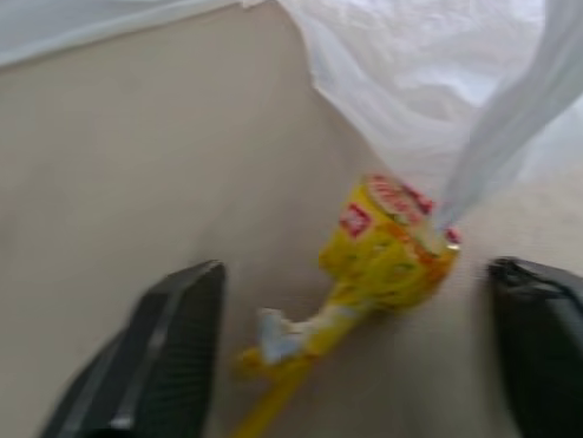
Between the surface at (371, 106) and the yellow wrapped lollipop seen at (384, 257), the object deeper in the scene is the surface at (371, 106).
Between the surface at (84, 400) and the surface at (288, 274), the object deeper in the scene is the surface at (288, 274).
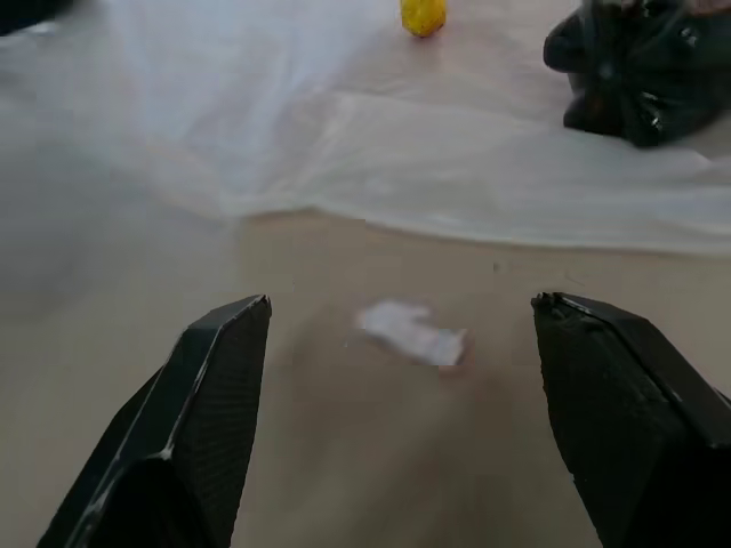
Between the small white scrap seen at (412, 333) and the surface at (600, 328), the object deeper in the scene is the small white scrap seen at (412, 333).
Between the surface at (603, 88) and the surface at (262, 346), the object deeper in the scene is the surface at (603, 88).
